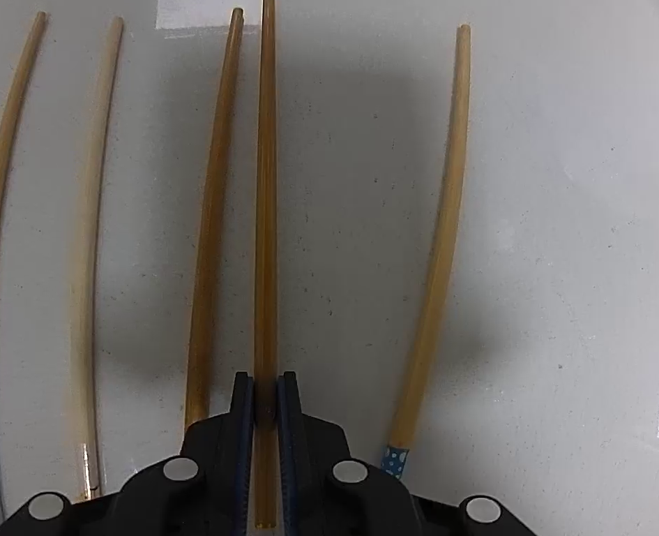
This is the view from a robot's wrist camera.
1. In the actual world, the white table at pixel x=573, y=282 is how far from the spot at pixel x=123, y=146 in centimetres? Reply in plain English.
Straight-line distance, the white table at pixel x=573, y=282 to the spot at pixel x=123, y=146: 17.8 centimeters.
2. How far from the camera would you say the white table at pixel x=573, y=282 is in centimetres? Answer in a sentence.
As far as I can tell, the white table at pixel x=573, y=282 is 15.3 centimeters from the camera.
3. Give the depth of the spot at pixel x=368, y=73 relative to the camera. (Unit: centimetres) Answer in a sentence.
The camera is separated from the spot at pixel x=368, y=73 by 14.9 centimeters.
